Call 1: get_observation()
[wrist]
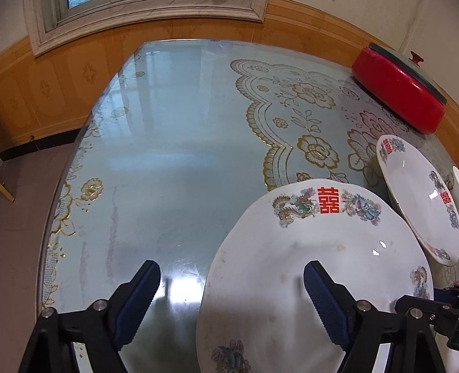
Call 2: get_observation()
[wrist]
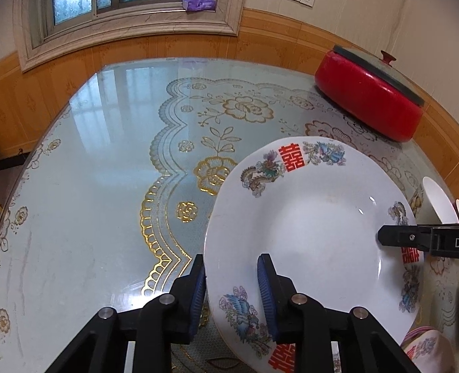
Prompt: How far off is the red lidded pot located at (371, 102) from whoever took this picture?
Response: 0.337 metres

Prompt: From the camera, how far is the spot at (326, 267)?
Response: 0.138 metres

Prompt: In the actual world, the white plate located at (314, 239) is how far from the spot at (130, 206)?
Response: 0.166 metres

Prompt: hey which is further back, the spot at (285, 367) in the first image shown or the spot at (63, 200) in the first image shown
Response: the spot at (63, 200) in the first image shown

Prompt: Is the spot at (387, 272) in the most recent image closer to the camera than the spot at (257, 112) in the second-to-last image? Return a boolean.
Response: true

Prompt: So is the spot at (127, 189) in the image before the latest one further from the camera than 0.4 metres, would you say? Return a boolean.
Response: false

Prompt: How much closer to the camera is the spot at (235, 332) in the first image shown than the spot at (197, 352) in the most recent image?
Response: 0.021 metres

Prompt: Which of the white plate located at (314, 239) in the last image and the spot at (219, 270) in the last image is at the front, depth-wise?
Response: the spot at (219, 270) in the last image

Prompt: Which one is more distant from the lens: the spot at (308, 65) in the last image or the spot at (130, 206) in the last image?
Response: the spot at (308, 65) in the last image

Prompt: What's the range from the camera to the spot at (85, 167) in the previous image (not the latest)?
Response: 0.174 metres

